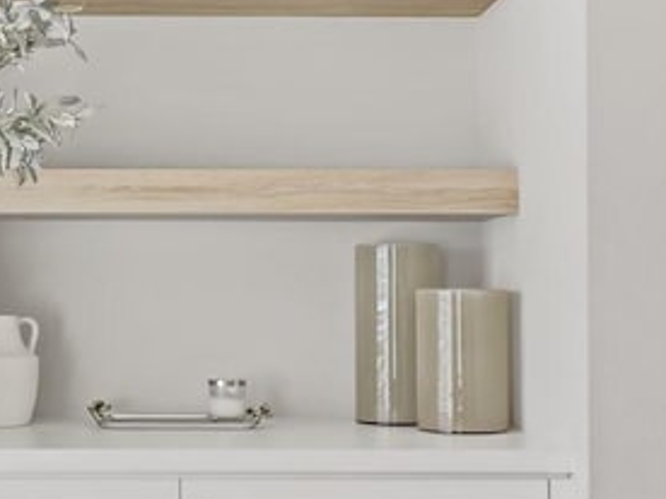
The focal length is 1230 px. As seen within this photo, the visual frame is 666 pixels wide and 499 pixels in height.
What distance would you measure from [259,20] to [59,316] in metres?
0.65

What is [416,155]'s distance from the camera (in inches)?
90.4

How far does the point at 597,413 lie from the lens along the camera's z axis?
1.70m

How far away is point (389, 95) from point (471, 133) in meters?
0.16

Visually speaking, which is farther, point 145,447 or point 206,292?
point 206,292

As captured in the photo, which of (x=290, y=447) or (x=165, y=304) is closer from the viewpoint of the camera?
(x=290, y=447)

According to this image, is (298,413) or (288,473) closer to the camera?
(288,473)

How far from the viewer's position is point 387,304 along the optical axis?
6.88 feet

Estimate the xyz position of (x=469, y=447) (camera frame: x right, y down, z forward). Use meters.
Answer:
(0.20, 0.29, 1.80)

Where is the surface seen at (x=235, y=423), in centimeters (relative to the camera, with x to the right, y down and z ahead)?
(-16, 28, 200)

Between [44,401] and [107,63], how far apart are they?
0.62m

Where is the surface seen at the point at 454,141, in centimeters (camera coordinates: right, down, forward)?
(22, -20, 230)

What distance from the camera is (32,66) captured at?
219cm

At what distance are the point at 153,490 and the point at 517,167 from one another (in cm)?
79

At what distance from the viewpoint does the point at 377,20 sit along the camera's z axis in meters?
2.30

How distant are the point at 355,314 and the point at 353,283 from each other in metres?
0.11

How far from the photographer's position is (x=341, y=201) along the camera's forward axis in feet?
6.49

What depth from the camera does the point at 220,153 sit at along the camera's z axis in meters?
2.24

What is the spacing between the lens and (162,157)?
2227mm

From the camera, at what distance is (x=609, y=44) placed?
5.66 feet

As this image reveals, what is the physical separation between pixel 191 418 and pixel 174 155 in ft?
1.67
